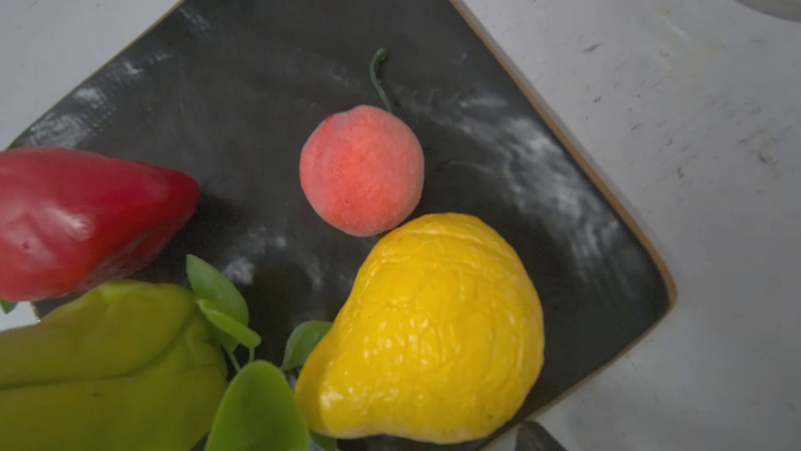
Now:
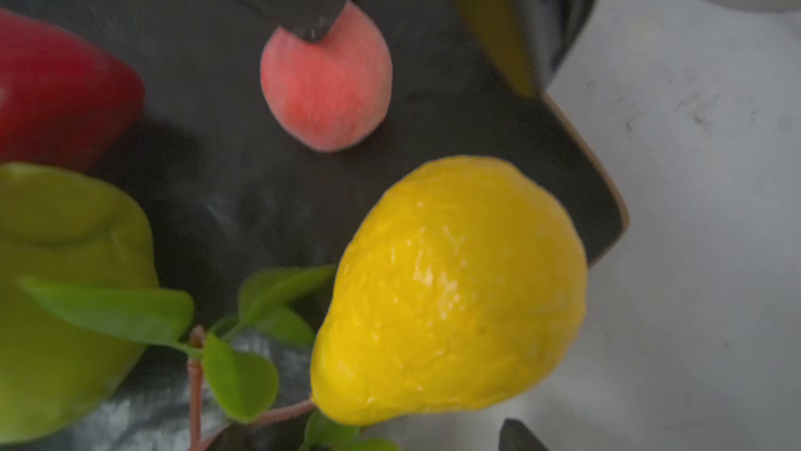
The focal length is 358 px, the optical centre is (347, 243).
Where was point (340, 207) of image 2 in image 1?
hidden
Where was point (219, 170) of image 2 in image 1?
[267, 247]
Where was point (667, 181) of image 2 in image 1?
[727, 230]
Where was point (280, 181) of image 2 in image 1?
[323, 254]
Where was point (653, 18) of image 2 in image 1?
[709, 45]
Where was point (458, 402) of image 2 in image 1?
moved
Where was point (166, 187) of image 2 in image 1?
[222, 265]
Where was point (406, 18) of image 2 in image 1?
[435, 79]
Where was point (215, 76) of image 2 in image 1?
[256, 155]
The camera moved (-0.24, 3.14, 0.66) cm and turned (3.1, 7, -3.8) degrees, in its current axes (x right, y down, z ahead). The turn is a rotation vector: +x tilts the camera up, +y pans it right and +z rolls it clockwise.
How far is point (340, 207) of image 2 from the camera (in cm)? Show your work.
Same point in image 1: hidden, so can't triangulate
Depth by eye ≈ 12.6 cm
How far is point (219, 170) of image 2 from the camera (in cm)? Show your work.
Same point in image 1: (267, 247)
Lens distortion: small
With the camera's turn undone = (267, 247) rotated by (-3.1, -7, 3.8) degrees = (219, 260)
Disparity in y = 260 − 170 = 90 px
Pixels from centre = 260 − 243 = 17 px
Depth = (focal length × move down − pixels from centre × move ahead) ÷ disparity = (358 × 3.14 − 17 × 0.66) ÷ 90 = (1124.12 − 11.22) ÷ 90 = 1112.9 ÷ 90 = 12.4 cm
